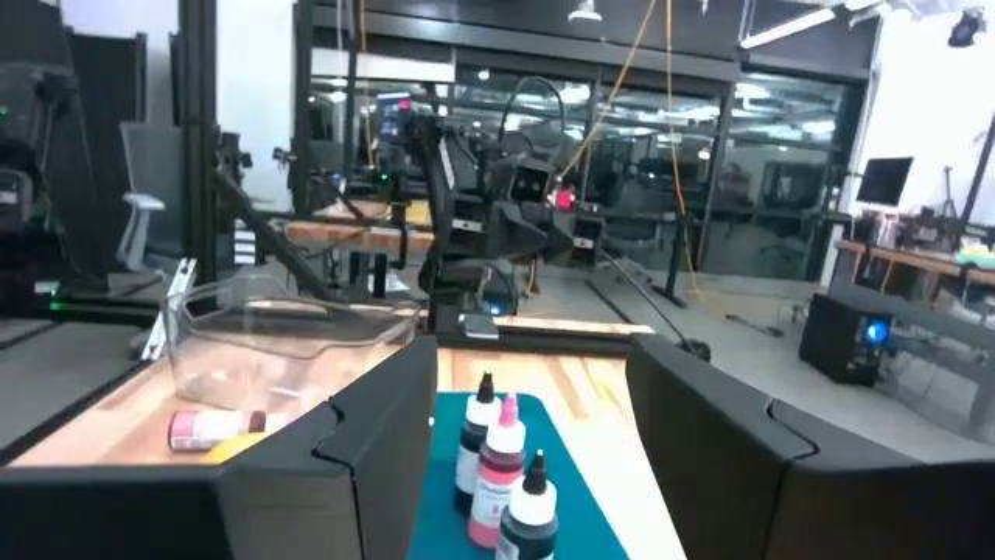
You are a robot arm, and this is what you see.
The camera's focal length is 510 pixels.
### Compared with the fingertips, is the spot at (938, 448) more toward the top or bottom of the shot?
bottom

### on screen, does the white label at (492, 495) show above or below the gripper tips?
below

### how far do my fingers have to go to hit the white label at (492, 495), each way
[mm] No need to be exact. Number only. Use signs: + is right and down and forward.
-13, 222, 190

